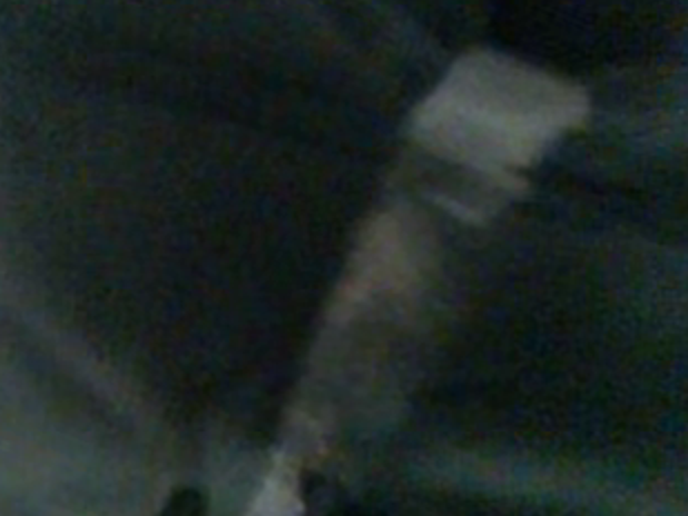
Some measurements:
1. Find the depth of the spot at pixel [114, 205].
14.2 centimeters
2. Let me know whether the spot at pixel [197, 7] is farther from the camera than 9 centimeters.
yes
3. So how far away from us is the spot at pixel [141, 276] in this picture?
14.4 centimeters
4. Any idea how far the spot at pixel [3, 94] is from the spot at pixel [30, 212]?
2.5 centimeters
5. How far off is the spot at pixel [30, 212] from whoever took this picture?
14.1 centimeters
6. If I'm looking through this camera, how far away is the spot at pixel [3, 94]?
13.9 centimeters
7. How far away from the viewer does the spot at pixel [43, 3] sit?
13.9 centimeters
